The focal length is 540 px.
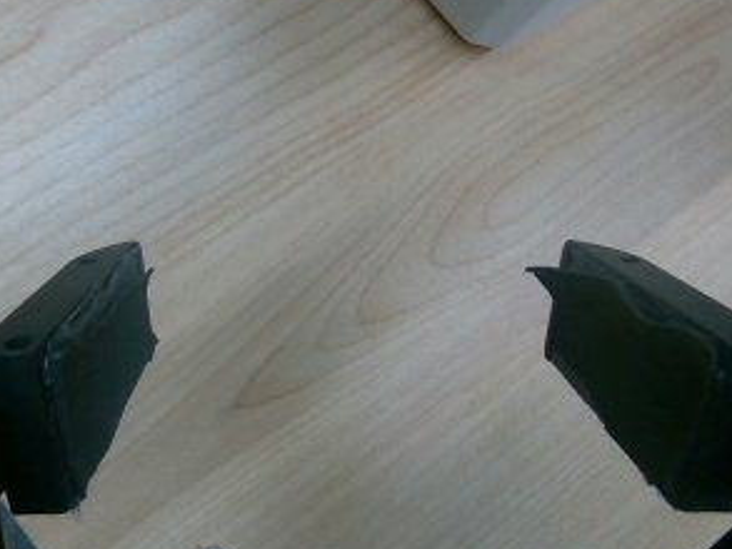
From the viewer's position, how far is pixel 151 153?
0.537 feet

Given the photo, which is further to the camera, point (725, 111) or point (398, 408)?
point (725, 111)

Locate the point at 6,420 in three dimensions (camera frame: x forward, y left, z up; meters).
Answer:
(0.066, 0.047, -0.019)

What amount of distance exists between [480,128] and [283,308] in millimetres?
90

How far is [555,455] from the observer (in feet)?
0.61

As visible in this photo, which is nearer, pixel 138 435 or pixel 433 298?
pixel 138 435

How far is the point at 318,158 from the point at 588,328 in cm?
10.5

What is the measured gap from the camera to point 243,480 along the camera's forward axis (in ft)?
0.53

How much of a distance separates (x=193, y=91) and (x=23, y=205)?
6.3cm

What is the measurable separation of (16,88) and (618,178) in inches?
7.86

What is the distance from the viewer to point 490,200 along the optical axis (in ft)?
0.61

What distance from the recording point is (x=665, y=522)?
0.628 ft

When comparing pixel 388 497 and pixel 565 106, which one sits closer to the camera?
pixel 388 497

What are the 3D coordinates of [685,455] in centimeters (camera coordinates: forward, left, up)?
(7.7, -4.3, -2.5)

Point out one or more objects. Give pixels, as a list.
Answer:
- box [505,8]

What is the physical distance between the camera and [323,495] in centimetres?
16.7

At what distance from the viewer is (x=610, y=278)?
92 millimetres

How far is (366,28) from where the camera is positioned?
18.2cm
